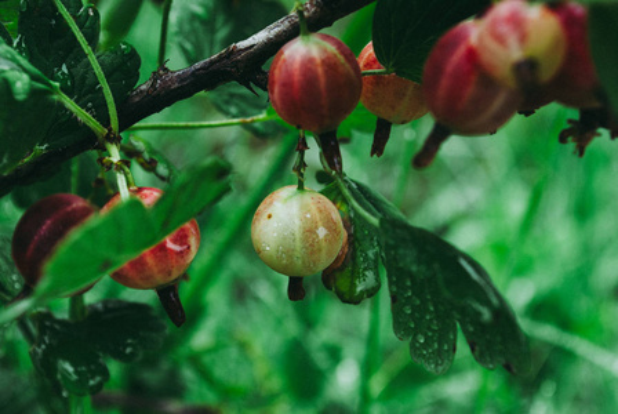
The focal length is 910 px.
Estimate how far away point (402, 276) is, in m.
0.128
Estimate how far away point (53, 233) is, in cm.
12.9
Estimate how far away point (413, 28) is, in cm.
12.6
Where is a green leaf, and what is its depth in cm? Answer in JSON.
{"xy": [440, 294], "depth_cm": 12.5}
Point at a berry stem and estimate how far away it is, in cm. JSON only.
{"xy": [204, 123], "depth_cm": 16.1}
